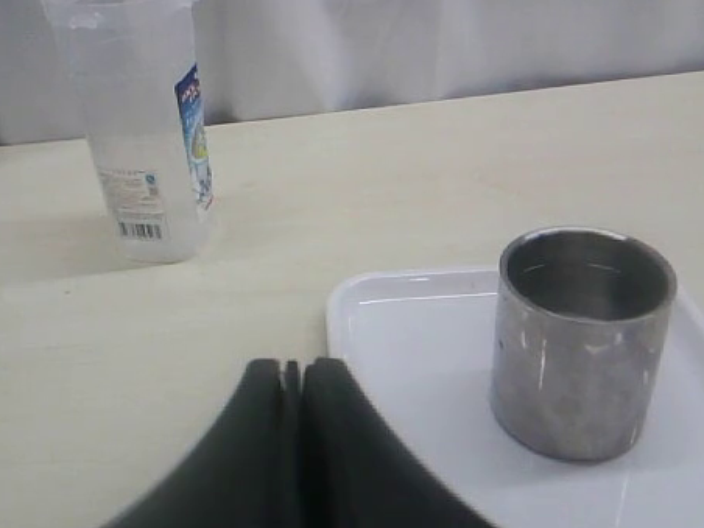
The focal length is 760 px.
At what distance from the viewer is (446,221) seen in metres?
0.52

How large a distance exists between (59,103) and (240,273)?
0.28m

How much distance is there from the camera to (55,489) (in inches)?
13.60

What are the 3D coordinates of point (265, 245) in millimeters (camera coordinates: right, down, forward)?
(-58, -12, 509)

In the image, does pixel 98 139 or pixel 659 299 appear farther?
pixel 98 139

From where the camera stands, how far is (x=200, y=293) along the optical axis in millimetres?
465

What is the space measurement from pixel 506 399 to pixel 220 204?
28.2cm

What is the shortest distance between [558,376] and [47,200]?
1.360 feet

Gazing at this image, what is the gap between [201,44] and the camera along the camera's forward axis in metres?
0.63

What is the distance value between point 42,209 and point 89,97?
165 millimetres

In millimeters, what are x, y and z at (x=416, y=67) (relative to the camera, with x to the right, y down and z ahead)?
(57, -173, 677)

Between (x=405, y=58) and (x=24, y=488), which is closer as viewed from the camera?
(x=24, y=488)

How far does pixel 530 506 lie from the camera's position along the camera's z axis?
1.083 ft

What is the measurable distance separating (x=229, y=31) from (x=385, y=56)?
0.14 metres

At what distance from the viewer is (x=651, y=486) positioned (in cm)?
33.6

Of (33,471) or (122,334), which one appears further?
(122,334)

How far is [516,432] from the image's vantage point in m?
0.36

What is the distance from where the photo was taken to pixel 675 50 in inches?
27.84

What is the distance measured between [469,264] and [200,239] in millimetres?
175

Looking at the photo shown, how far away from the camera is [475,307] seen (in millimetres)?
441

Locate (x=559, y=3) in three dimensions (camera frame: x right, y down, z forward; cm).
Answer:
(17.7, -22.2, 66.6)

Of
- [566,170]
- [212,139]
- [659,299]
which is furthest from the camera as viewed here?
[212,139]

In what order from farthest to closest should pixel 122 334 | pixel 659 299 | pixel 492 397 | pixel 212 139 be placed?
pixel 212 139
pixel 122 334
pixel 492 397
pixel 659 299
